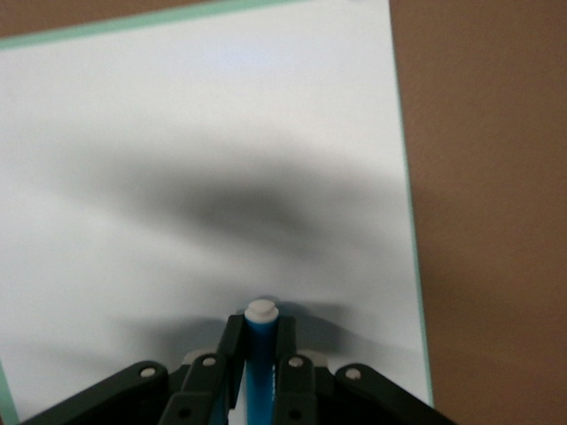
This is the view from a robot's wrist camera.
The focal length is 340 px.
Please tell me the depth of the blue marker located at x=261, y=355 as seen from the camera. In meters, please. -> 0.150m
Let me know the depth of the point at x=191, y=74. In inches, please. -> 6.0in
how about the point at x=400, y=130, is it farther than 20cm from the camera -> no
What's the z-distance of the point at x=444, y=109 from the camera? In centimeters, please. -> 15.8cm
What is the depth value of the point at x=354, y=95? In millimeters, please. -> 155mm
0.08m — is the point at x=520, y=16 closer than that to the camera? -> no
